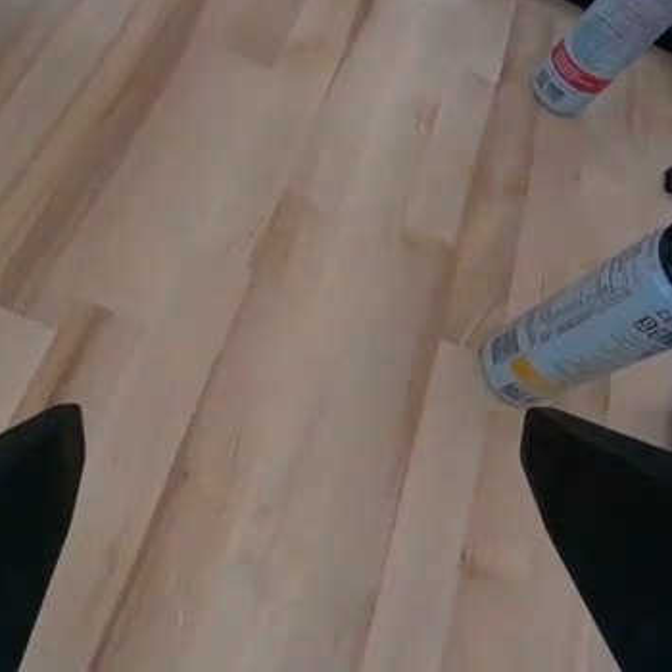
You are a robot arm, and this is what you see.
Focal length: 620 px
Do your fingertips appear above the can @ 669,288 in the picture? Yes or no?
No.
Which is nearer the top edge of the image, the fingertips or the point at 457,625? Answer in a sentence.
The fingertips are nearer the top of the image than the point at 457,625.
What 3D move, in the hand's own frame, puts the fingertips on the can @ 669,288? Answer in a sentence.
Shift 18.4 cm right, 2.6 cm down and 18.9 cm forward.
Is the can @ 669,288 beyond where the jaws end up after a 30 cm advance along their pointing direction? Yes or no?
no
